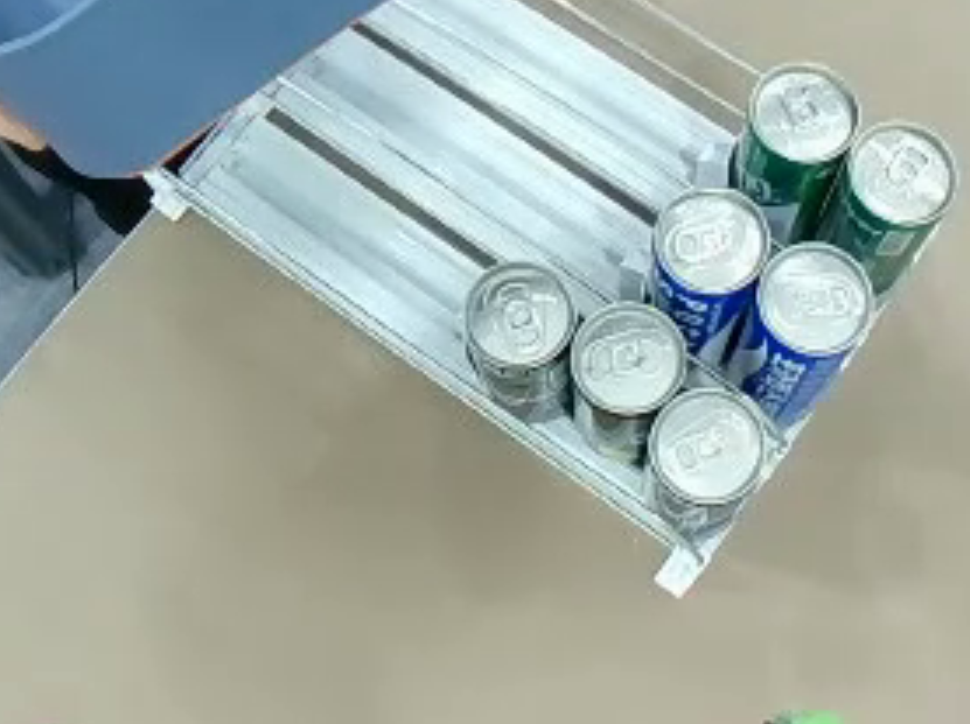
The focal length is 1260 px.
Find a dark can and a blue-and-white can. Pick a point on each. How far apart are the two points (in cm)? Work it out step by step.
Dark can: at (901, 180), depth: about 54.2 cm
Blue-and-white can: at (810, 313), depth: about 53.1 cm
Difference in the image plane: about 7.8 cm
Depth difference = 54.2 - 53.1 = 1.1 cm
Total distance = sqrt(difference in the image plane^2 + depth difference^2) = sqrt(7.8^2 + 1.1^2) = 7.9 cm
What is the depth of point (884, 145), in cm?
54.8
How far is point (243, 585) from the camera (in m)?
0.671
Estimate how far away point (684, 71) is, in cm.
72.1
